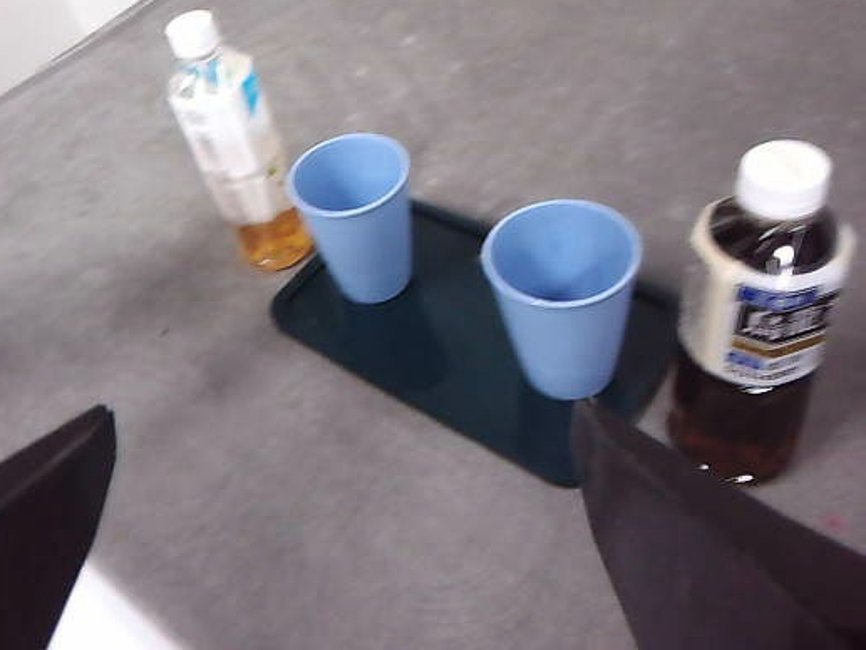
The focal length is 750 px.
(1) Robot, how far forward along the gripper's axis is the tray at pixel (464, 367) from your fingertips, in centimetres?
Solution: 33.7
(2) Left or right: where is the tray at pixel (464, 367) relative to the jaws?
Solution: right
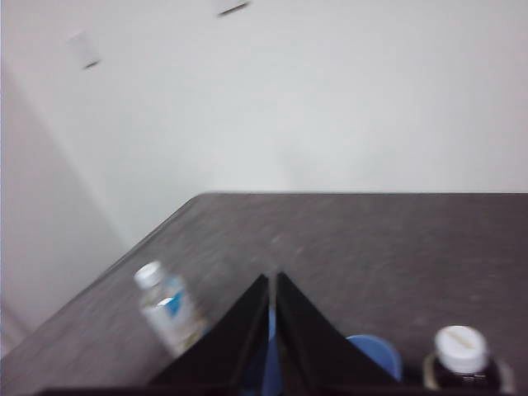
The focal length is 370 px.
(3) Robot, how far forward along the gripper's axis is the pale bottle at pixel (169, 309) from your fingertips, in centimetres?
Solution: 28.7
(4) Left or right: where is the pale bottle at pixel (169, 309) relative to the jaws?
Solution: left
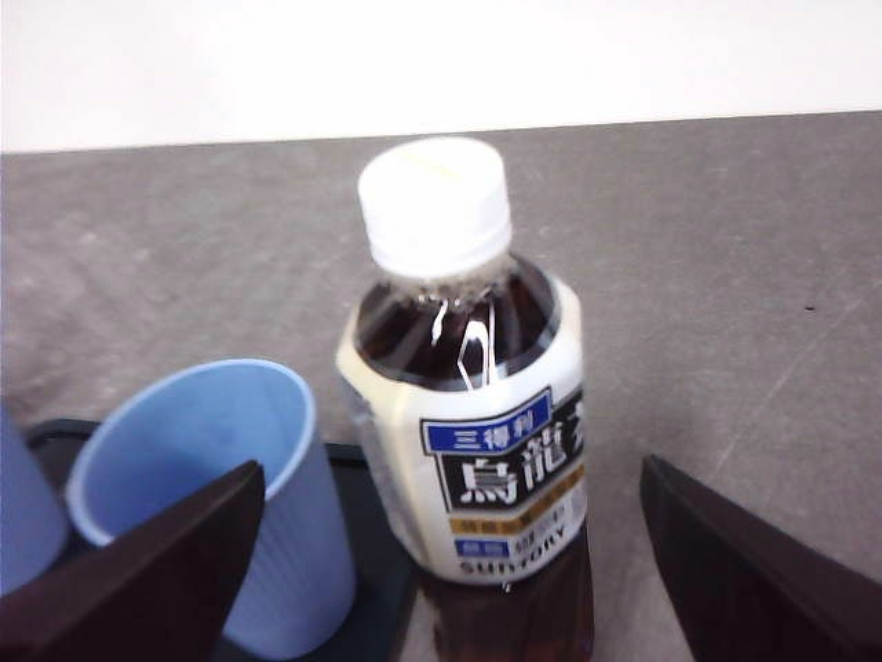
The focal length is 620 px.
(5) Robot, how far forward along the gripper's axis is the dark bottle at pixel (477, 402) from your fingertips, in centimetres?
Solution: 1.4
